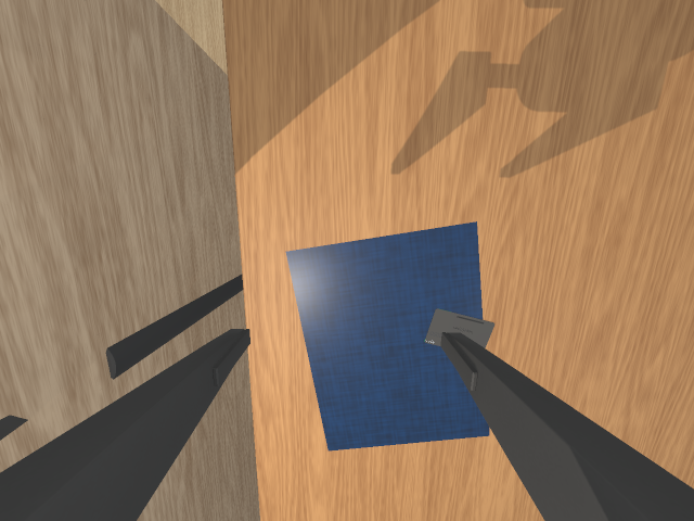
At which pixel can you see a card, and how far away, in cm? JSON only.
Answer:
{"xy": [458, 323], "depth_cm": 34.6}

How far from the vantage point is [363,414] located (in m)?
0.383

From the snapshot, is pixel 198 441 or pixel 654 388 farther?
pixel 198 441

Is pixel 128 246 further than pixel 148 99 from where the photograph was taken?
No

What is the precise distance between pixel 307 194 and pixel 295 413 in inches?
13.19

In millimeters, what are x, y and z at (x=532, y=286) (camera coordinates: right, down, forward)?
(251, 34, 332)

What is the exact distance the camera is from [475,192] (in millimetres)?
311

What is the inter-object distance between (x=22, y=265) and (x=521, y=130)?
0.584m

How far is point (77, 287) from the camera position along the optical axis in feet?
1.048

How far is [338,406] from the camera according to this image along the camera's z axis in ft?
1.254

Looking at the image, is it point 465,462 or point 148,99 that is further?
point 148,99

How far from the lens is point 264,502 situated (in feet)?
1.403

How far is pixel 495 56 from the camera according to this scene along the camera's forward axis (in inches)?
11.05

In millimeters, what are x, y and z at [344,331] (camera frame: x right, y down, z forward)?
(-4, 103, 356)

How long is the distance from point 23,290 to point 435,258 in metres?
0.477

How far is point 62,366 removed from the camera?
30.5cm

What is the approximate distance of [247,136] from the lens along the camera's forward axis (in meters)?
0.309

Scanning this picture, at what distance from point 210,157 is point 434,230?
0.568 metres
